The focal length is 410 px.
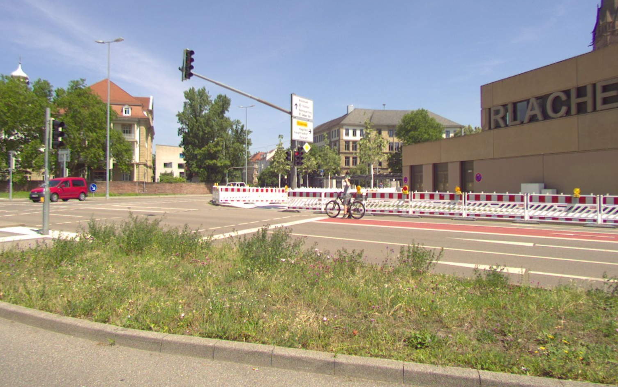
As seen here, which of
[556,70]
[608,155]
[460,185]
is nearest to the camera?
[608,155]

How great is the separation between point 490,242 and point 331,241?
3.87m

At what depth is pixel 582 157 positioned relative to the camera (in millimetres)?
20697

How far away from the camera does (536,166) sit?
2311cm

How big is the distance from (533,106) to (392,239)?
1706 centimetres

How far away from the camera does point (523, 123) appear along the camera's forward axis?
23.7m

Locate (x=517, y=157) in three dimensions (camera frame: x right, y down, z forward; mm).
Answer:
(12032, -2044, 24314)

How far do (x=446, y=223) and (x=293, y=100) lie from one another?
10.7 meters

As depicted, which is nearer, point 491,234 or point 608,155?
point 491,234

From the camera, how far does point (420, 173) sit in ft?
111

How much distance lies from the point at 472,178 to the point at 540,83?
743 centimetres

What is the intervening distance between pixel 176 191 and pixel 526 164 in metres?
64.1

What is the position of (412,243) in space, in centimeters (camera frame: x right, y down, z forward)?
(257, 120, 1046)

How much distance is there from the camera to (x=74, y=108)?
63295mm

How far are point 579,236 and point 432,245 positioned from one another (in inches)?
172

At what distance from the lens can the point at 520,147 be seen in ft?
78.9

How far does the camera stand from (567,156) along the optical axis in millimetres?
21425

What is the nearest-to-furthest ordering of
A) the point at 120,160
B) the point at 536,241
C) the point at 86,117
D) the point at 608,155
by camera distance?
the point at 536,241
the point at 608,155
the point at 86,117
the point at 120,160

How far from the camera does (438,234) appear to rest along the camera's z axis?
11880 millimetres

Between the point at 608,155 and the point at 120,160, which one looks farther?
the point at 120,160

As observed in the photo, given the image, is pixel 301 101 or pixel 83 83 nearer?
pixel 301 101

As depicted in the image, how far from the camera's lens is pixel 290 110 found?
21566mm

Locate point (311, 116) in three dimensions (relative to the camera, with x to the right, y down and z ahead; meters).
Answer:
(0.14, -4.21, 23.01)
